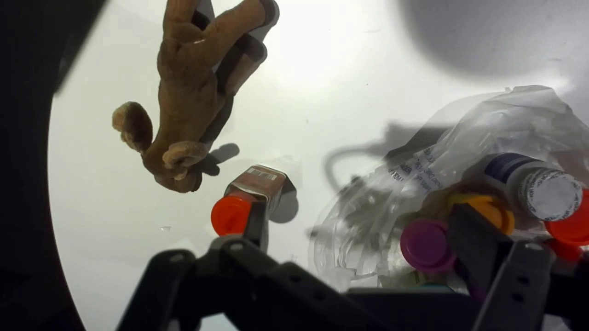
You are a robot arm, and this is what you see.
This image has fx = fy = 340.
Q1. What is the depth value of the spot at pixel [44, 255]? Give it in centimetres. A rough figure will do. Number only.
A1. 146

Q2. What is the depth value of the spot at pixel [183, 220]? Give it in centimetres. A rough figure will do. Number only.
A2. 43

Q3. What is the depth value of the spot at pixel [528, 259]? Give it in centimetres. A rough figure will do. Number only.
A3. 11

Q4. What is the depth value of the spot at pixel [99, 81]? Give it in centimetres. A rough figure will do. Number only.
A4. 40

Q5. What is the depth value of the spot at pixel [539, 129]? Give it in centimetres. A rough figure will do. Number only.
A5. 30

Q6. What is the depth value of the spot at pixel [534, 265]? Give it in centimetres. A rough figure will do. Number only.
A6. 10

